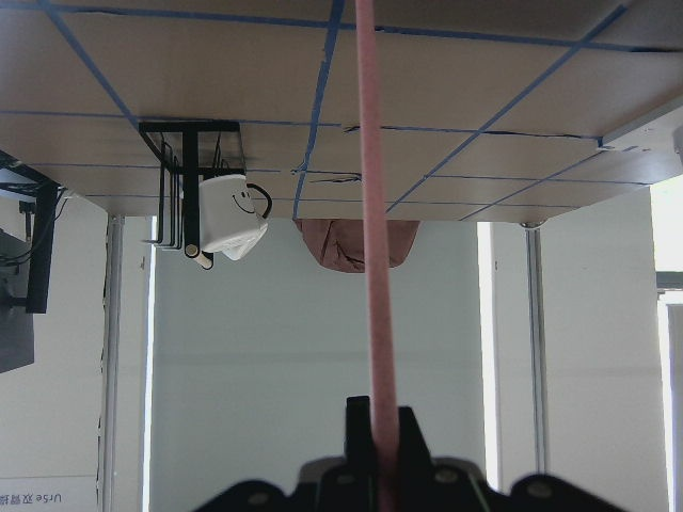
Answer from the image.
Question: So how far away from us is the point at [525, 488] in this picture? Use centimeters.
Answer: It's about 10.5 centimeters away.

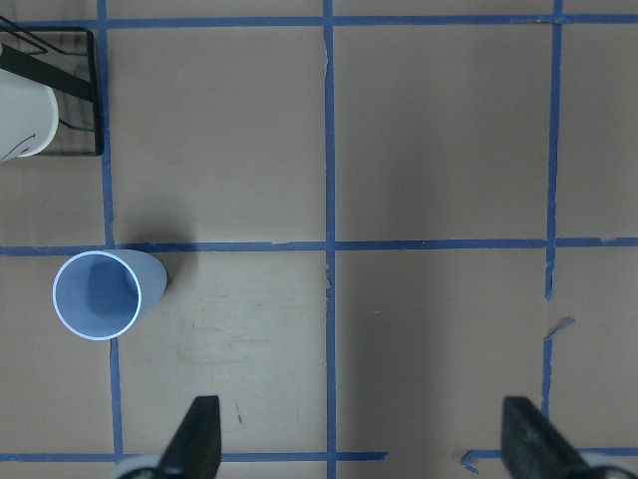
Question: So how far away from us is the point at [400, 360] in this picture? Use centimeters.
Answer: It's about 51.4 centimeters away.

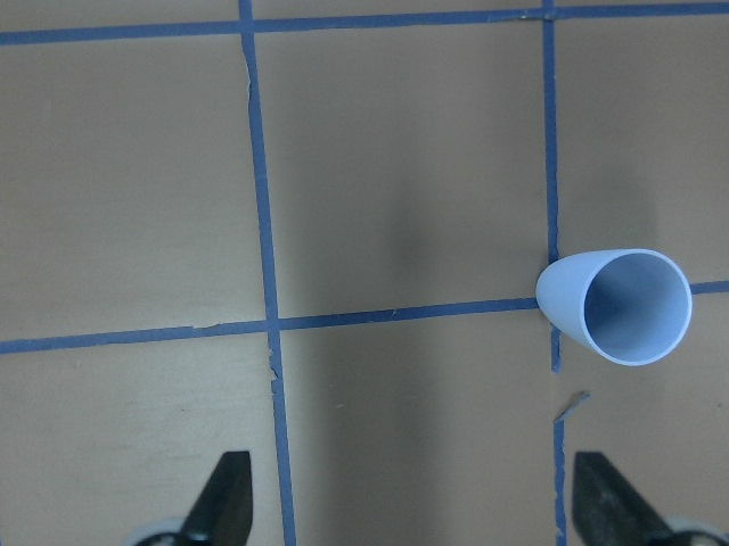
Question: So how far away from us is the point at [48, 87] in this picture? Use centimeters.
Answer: It's about 40.1 centimeters away.

